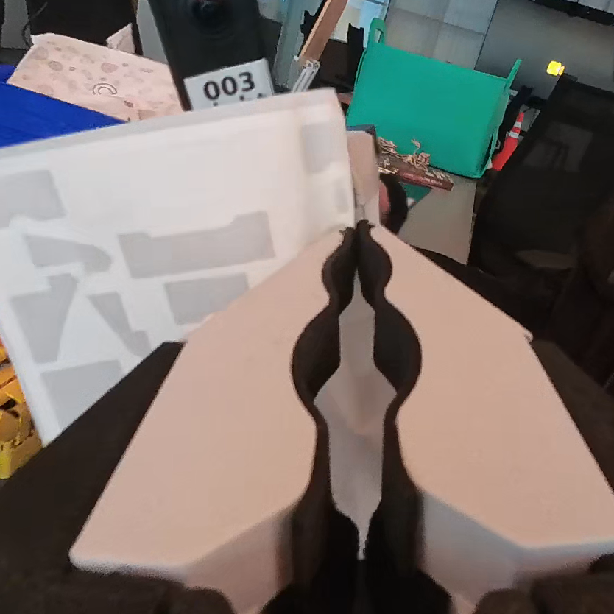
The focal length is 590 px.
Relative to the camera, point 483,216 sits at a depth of 1.48 meters.
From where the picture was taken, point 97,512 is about 0.07 meters away.
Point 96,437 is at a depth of 0.08 meters.
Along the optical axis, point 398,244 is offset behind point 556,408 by 0.04 meters.
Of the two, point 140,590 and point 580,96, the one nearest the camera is point 140,590.
